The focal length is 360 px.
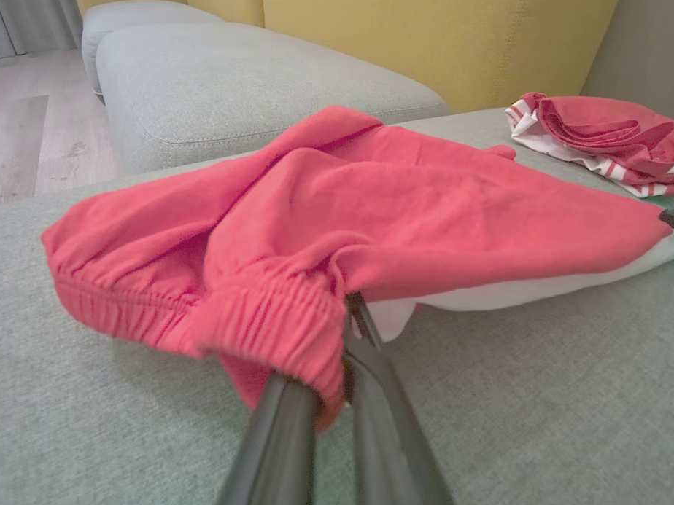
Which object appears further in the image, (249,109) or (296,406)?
(249,109)

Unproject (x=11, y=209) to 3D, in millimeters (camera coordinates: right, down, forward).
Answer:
(-236, -32, 247)

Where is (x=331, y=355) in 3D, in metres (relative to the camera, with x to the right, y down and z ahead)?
(-0.001, 0.021, 0.072)

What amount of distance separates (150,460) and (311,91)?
56.8 centimetres

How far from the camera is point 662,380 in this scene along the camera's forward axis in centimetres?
15.2

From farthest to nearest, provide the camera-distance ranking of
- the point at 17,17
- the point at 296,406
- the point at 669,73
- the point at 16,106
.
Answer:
the point at 17,17 → the point at 16,106 → the point at 669,73 → the point at 296,406

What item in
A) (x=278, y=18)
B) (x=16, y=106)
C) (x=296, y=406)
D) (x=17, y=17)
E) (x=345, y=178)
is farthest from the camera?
(x=17, y=17)

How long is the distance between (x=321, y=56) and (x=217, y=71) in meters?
0.267

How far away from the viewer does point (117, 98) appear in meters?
0.666

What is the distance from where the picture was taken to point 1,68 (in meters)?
2.148

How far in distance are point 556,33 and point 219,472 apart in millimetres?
817

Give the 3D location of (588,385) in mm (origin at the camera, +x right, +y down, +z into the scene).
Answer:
(105, 56, 147)

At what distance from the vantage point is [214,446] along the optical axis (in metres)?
0.118

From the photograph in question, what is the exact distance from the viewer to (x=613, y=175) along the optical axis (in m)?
0.293

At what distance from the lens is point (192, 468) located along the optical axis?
0.368ft

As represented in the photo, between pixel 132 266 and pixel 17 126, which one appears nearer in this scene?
pixel 132 266

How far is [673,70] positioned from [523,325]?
2.807 ft

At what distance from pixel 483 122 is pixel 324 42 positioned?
0.813 metres

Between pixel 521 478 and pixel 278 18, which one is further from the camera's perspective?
pixel 278 18

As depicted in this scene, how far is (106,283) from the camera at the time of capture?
0.357 ft

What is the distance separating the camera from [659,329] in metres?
0.174

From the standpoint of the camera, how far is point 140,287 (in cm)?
11.3

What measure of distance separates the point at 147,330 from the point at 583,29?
87.8 centimetres
